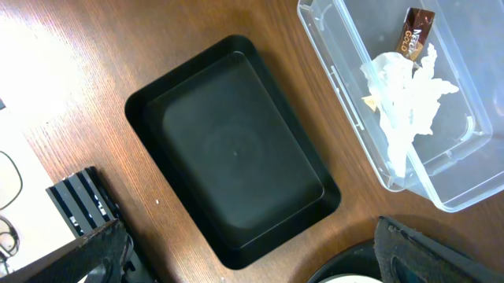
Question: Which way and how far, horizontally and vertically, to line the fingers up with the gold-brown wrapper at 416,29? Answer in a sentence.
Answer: Shift 0.230 m to the right and 0.058 m up.

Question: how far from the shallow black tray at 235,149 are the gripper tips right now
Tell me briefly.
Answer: Around 0.274 m, I'd say.

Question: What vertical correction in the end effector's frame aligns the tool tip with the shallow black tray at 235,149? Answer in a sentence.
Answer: In the gripper's frame, the vertical correction needed to align with the shallow black tray at 235,149 is 0.099 m down.

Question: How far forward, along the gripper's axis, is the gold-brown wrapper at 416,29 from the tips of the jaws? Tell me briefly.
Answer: Around 0.320 m to go.

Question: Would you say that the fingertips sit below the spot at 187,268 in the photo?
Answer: No.

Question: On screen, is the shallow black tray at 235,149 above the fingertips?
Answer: Yes.

